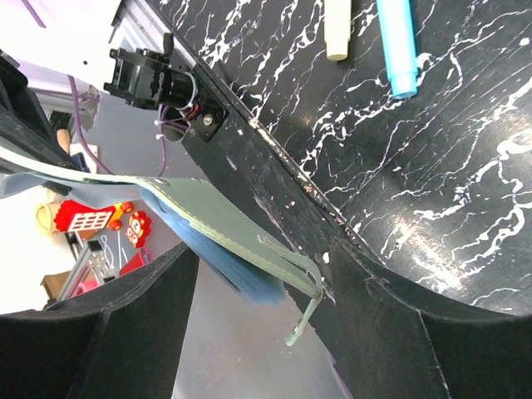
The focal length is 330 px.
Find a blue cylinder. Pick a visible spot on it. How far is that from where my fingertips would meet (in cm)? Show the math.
Where the fingertips would meet: at (263, 246), depth: about 14.9 cm
Blue cylinder: at (394, 12), depth: about 35.2 cm
Ahead = object depth - fingertip depth = 35.2 - 14.9 = 20.3 cm
Right of the fingertips: about 14.1 cm
Down from the fingertips: about -22.8 cm
Distance = sqrt(ahead^2 + right^2 + down^2) = sqrt(20.3^2 + 14.1^2 + (-22.8)^2) = 33.6 cm
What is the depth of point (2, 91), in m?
0.160
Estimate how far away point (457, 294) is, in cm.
35.0
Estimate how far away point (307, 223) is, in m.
0.459
